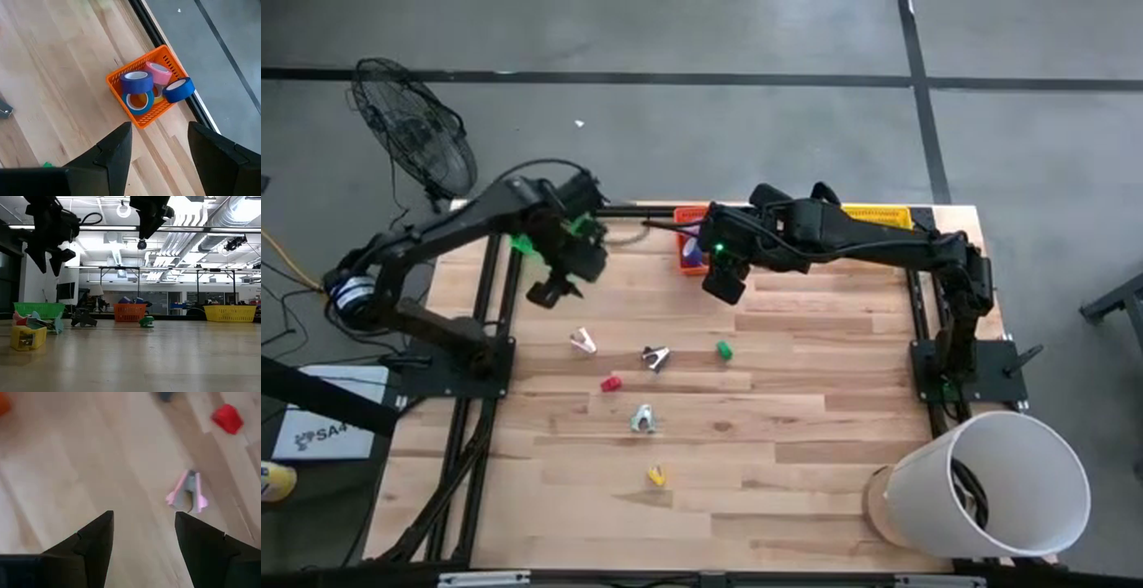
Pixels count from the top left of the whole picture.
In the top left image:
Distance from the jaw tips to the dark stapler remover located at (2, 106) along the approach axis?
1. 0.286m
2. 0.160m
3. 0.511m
2
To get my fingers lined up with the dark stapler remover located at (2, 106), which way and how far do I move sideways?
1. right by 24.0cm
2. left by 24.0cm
2
